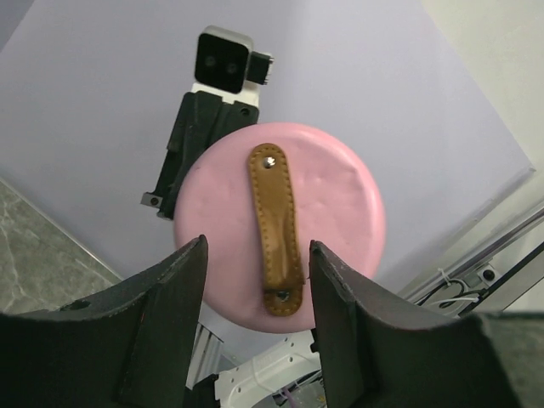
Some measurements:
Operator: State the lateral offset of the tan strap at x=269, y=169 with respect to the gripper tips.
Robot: Right 5 millimetres.
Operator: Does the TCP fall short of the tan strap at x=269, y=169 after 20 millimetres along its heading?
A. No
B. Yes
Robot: B. Yes
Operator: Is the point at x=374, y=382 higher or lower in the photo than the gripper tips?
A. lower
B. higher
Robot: A. lower
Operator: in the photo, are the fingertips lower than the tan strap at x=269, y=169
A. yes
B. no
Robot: A. yes
